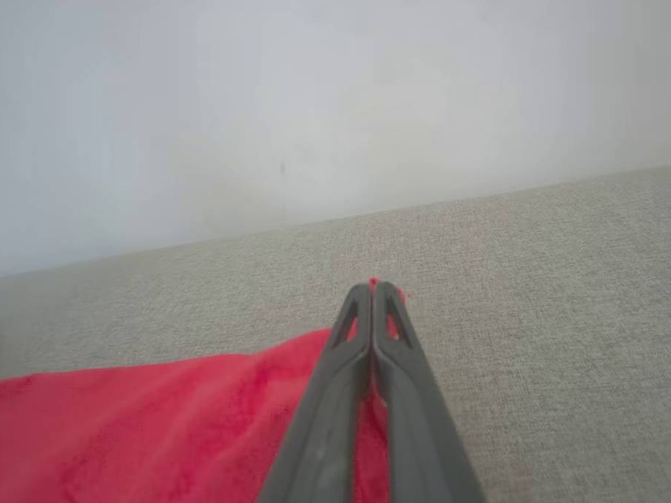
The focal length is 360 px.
nearest pick (pixel [321, 317], the pale wall @ [356, 88]):
pixel [321, 317]
pixel [662, 41]/pixel [111, 476] farther from lens:
pixel [662, 41]
farther from camera (pixel [154, 30] vs pixel [650, 367]):
pixel [154, 30]
depth to pixel [560, 255]:
19.1 cm
measured distance pixel [662, 41] to the pale wall @ [356, 88]:
30.2 cm
pixel [128, 160] z distance from camera:
46.8 cm
pixel [650, 367] to pixel [560, 255] straight line:
8.1 cm
